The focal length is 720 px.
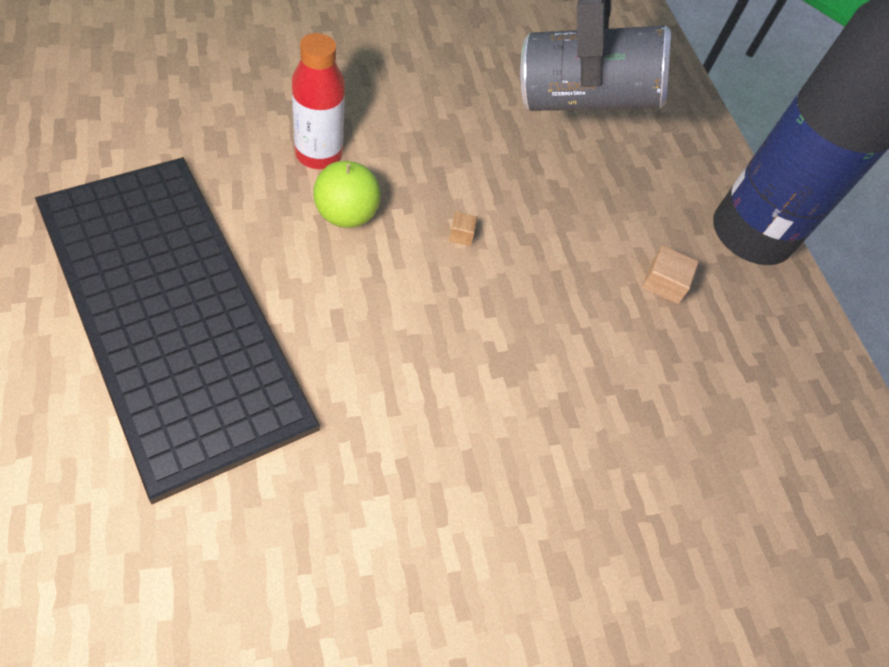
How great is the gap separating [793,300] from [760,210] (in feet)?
0.32

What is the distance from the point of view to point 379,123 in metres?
0.74

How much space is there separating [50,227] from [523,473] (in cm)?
44.4

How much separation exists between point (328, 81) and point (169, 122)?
0.19 metres

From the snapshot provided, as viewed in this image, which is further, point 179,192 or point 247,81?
point 247,81

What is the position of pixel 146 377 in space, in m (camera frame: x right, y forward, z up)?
(-0.226, 0.544, -0.033)

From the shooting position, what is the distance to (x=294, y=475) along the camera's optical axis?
538 millimetres

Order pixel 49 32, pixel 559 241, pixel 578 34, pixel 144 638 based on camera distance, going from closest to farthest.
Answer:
pixel 144 638 < pixel 578 34 < pixel 559 241 < pixel 49 32

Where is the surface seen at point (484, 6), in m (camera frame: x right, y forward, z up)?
(0.049, 0.871, 0.398)

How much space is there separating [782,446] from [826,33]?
8.145ft

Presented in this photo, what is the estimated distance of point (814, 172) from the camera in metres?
0.61

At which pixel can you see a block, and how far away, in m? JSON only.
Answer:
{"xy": [670, 274], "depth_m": 0.658}

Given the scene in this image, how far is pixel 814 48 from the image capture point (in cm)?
247.5

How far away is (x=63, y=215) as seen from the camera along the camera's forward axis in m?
0.61

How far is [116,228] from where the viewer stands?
609 millimetres

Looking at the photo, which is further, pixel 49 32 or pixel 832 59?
pixel 49 32

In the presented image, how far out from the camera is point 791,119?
2.013 ft

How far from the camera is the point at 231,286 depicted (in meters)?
0.60
